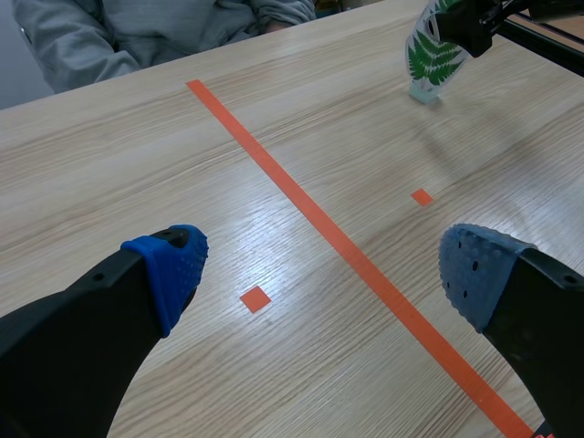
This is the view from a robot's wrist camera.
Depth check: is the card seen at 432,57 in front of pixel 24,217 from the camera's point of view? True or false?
False.
